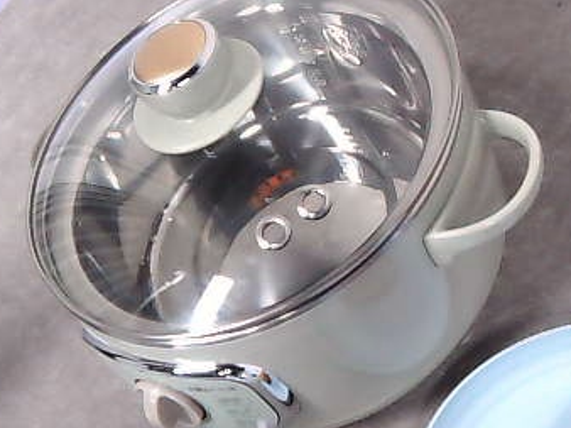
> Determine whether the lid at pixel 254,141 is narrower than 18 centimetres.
nope
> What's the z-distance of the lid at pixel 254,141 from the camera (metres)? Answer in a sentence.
In this image, the depth of the lid at pixel 254,141 is roughly 0.49 metres.
